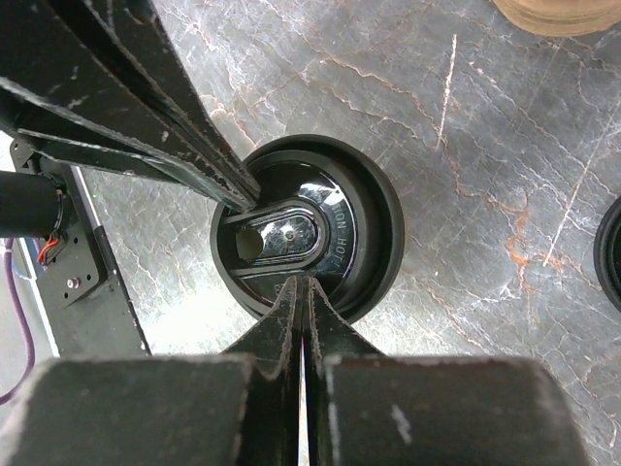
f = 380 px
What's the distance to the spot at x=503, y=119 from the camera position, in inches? 8.5 inches.
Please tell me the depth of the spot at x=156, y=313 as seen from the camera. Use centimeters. 33.4 centimeters.
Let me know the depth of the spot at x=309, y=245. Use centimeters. 15.3 centimeters.
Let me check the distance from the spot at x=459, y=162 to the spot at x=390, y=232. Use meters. 0.104 meters.
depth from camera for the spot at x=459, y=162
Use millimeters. 226 millimeters.
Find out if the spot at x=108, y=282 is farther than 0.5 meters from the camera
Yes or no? No.
